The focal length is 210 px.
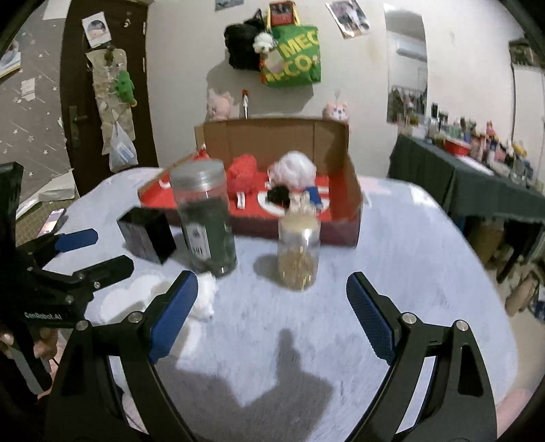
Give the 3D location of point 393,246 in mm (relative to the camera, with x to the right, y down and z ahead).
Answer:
(179, 43, 266)

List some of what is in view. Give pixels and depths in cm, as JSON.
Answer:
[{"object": "white plush", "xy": [295, 168], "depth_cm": 39.7}]

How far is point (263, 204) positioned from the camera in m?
0.374

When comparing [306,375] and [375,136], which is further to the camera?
[375,136]

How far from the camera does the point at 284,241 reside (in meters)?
0.192

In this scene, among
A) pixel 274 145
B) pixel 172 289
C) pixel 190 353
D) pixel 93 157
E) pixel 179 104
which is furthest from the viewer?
pixel 179 104

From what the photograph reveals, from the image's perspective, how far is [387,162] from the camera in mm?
1226

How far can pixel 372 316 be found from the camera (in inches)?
2.96

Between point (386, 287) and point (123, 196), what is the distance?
1.921 ft

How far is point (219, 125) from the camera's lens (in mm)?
478

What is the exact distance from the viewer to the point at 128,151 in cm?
106.6

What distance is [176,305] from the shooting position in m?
0.082

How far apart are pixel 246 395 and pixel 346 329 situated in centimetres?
10.8

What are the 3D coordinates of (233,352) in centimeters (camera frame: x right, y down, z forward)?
(-3.3, 12.0, 15.6)

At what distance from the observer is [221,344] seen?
162mm

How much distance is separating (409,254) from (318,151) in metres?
0.304

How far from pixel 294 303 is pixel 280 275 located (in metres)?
0.035

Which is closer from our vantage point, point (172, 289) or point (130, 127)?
point (172, 289)
